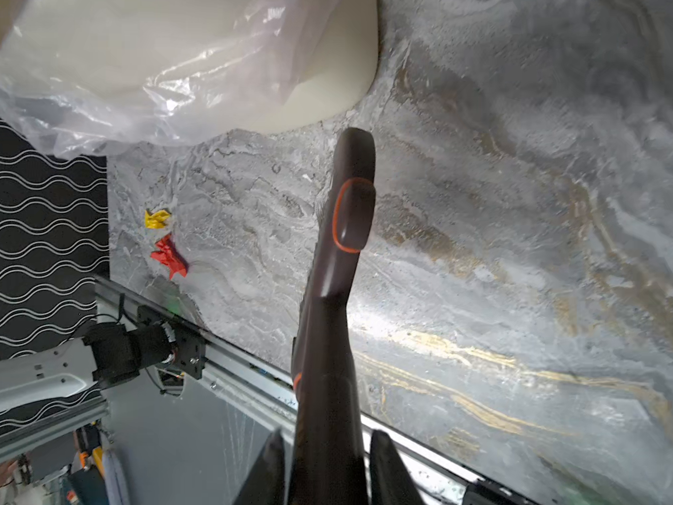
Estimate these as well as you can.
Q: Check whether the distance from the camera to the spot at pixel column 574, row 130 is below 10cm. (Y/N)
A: N.
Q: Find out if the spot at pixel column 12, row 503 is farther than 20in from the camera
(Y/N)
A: Y.
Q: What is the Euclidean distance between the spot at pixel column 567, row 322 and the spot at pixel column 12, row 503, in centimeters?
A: 152.8
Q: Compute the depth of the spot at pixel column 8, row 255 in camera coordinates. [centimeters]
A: 61.7
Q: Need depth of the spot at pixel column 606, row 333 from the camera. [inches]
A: 10.1
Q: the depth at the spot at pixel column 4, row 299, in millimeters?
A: 620
